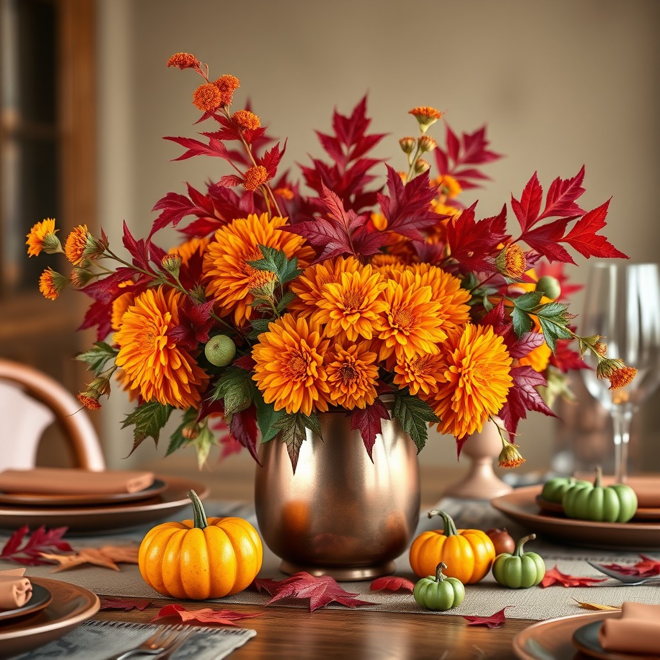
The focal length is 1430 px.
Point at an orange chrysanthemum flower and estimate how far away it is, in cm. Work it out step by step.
Position in the image: (158, 351)
Edge pixels: (138, 296), (179, 408)
Span in the image = √((179 − 138)² + (408 − 296)²) = 119 px
Physical span ≈ 10.1 cm
Distance from the camera = focal length × physical span ÷ span in the image = 1430 × 10.1 ÷ 119 = 121.4 cm
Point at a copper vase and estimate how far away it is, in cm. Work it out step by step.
Position in the image: (339, 500)
Edge pixels: (258, 526), (418, 474)
Span in the image = √((418 − 258)² + (526 − 474)²) = 168 px
Physical span ≈ 14.7 cm
Distance from the camera = focal length × physical span ÷ span in the image = 1430 × 14.7 ÷ 168 = 125.1 cm
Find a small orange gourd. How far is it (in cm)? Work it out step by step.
Position in the image: (200, 556)
Edge pixels: (138, 561), (262, 551)
Span in the image = √((262 − 138)² + (561 − 551)²) = 124 px
Physical span ≈ 10.4 cm
Distance from the camera = focal length × physical span ÷ span in the image = 1430 × 10.4 ÷ 124 = 119.9 cm
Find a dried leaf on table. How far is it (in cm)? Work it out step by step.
Position in the image: (309, 590)
Edge pixels: (254, 582), (374, 604)
Span in the image = √((374 − 254)² + (604 − 582)²) = 122 px
Physical span ≈ 10.2 cm
Distance from the camera = focal length × physical span ÷ span in the image = 1430 × 10.2 ÷ 122 = 119.6 cm
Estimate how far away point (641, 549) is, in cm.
137.5
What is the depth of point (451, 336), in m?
1.193
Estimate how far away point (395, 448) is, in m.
1.257
